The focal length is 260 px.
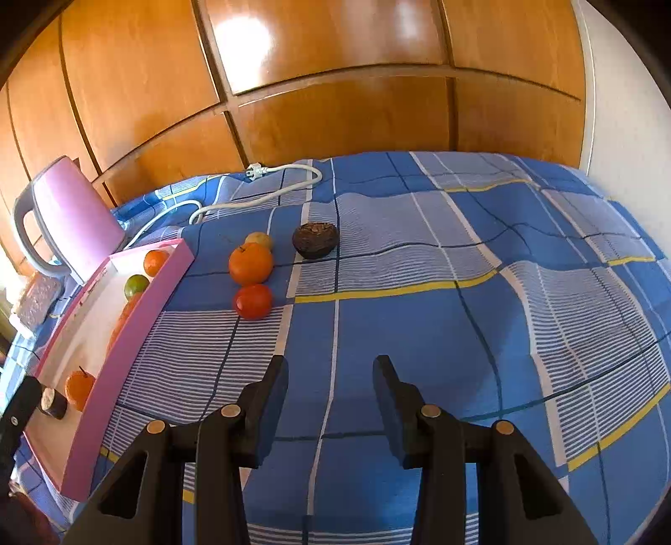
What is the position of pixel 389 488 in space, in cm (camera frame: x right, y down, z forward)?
(2.9, 9.4, 9.5)

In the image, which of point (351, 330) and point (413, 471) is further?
point (351, 330)

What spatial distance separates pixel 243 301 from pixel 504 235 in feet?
0.778

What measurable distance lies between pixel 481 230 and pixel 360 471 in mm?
230

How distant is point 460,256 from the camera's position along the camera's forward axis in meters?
0.201

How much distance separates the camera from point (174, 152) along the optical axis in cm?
39.0

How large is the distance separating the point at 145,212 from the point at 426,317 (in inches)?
22.98

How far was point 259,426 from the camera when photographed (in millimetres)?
71

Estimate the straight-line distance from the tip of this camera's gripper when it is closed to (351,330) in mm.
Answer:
46

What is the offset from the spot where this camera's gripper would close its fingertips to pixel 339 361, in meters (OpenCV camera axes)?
(0.005, 0.006, 0.027)

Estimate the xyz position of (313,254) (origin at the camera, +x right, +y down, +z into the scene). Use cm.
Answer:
(-1.4, -3.4, 22.8)

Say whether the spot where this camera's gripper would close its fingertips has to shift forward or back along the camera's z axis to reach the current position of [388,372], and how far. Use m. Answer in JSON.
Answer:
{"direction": "back", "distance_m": 0.030}

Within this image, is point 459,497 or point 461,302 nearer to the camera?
point 459,497

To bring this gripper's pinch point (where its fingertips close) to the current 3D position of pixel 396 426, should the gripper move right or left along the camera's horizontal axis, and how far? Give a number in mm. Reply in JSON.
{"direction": "right", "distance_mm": 20}

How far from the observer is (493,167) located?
0.310 metres

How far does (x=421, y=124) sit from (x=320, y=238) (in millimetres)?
331

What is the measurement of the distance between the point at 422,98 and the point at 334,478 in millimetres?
503

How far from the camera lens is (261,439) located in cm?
6.7

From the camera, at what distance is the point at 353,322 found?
17.6 cm

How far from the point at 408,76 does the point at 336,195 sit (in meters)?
0.268

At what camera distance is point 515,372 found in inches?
4.61

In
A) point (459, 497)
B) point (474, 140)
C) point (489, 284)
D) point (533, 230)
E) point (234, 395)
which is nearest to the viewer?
point (459, 497)

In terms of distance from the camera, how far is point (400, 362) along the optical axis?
5.80 inches

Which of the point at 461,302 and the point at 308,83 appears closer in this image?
the point at 461,302

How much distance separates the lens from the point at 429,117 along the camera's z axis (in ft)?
1.155

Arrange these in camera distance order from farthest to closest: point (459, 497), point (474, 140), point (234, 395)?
point (474, 140) > point (234, 395) > point (459, 497)

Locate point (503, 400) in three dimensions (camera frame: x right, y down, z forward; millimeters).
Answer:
(95, 59, 109)
